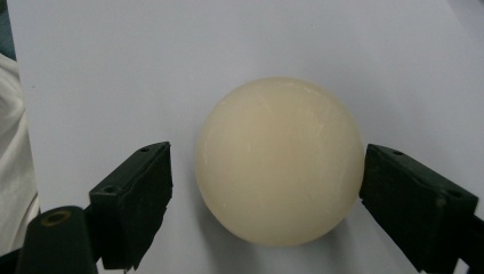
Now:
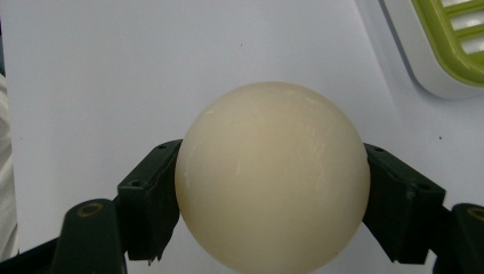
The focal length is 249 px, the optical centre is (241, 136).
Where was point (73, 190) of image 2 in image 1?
[101, 142]
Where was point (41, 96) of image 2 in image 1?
[56, 46]
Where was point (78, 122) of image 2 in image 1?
[100, 69]
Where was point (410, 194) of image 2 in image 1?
on the gripper
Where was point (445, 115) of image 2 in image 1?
out of view
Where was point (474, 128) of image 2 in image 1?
out of view
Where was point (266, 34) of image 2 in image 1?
out of view
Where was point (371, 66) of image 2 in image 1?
out of view
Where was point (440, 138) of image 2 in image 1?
out of view
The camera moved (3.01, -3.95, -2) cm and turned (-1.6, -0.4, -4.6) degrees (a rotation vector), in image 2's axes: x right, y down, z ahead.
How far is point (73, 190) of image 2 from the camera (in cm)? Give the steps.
In image 1: (101, 142)
Lens distortion: small
Corrected for the turn = (101, 142) rotated by (1.6, 0.4, 4.6) degrees = (103, 124)
Parallax in y = 124 − 190 = -66 px
Pixels from centre = 124 − 136 = -12 px
Depth = (focal length × move down − pixels from centre × move ahead) / parallax = (249 × (-3.95) − (-12) × (-2)) / (-66) = (-983.55 − 24) / (-66) = -1007.55 / (-66) = 15.3 cm
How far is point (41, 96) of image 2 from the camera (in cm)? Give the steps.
In image 1: (56, 46)
Lens distortion: small
Corrected for the turn = (56, 46) rotated by (1.6, 0.4, 4.6) degrees = (65, 24)
Parallax in y = 24 − 96 = -72 px
Pixels from centre = 24 − 136 = -112 px
Depth = (focal length × move down − pixels from centre × move ahead) / parallax = (249 × (-3.95) − (-112) × (-2)) / (-72) = (-983.55 − 224) / (-72) = -1207.55 / (-72) = 16.8 cm
